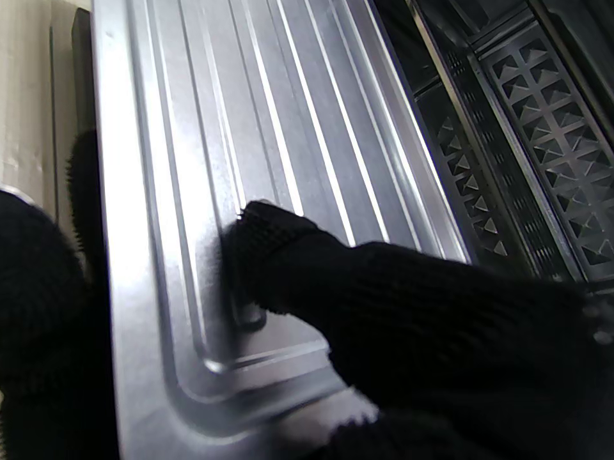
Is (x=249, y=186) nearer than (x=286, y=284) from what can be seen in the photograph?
No

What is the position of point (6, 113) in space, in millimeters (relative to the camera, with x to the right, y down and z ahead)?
(-115, -45, 123)

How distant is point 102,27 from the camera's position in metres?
0.108

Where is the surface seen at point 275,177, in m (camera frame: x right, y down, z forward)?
(-0.013, -0.022, 0.146)

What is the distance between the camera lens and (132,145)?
100 mm

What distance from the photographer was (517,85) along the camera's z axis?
0.303m

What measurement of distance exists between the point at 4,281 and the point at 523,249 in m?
0.321

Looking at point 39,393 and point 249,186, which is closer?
point 39,393

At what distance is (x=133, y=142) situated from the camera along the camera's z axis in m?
0.101

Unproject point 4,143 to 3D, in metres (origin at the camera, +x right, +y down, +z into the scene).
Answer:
(-0.113, -0.032, 0.119)

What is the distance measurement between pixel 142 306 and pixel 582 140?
319mm

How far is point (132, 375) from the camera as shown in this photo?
0.258ft

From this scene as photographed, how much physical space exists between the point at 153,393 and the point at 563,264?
300mm

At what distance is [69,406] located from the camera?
2.69 inches

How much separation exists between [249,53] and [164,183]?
0.089 m

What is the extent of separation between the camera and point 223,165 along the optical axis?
0.128 m

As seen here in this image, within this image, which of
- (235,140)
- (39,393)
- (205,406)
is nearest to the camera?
(39,393)

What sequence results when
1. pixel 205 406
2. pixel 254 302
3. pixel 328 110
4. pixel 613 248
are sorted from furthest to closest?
1. pixel 613 248
2. pixel 328 110
3. pixel 254 302
4. pixel 205 406

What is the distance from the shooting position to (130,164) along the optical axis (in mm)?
98

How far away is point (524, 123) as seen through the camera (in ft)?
0.985

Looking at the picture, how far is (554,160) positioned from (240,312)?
0.286 metres

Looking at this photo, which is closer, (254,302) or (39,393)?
(39,393)

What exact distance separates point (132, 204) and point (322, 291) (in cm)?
5.8
